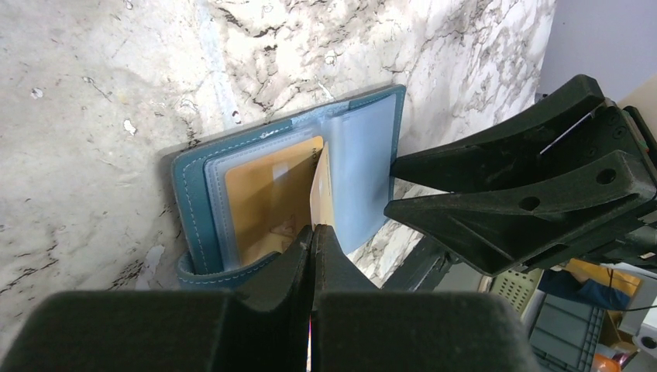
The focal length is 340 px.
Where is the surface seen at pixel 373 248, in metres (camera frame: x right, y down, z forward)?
(0.034, 0.047, 0.272)

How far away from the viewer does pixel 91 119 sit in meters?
0.10

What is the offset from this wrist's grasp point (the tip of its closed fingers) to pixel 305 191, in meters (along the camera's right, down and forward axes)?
(-0.006, -0.018, 0.022)

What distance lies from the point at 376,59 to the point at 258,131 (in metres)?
0.10

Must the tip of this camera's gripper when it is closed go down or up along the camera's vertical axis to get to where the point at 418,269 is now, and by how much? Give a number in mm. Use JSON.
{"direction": "down", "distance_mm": 71}

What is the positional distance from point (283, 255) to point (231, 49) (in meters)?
0.08

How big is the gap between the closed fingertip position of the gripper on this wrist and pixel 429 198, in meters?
0.08

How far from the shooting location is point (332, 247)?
0.367ft

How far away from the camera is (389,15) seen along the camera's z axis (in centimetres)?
19.3

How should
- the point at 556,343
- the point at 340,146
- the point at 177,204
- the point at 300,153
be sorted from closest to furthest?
the point at 177,204, the point at 300,153, the point at 340,146, the point at 556,343

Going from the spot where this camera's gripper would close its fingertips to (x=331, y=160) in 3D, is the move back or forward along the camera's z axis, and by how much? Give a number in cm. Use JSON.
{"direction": "forward", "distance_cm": 3.3}

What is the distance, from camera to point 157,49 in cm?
10.6

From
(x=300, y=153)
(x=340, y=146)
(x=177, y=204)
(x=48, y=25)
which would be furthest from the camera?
(x=340, y=146)

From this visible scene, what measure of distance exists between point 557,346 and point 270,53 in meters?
2.77

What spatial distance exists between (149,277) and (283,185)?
67 mm

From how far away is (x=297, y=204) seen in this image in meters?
0.17

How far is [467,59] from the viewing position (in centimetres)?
30.3

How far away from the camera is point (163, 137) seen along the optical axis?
115mm

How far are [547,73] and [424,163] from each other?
52.6 cm

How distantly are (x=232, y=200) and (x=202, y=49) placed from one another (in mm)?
57

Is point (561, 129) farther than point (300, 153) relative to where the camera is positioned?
Yes

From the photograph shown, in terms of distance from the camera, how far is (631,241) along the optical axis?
7.12 inches

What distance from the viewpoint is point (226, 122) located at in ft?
0.43

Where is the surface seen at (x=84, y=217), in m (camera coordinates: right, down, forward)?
(-0.077, 0.008, 0.104)

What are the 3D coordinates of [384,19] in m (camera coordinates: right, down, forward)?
(0.030, -0.097, 0.191)

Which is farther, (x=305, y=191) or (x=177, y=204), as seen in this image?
(x=305, y=191)
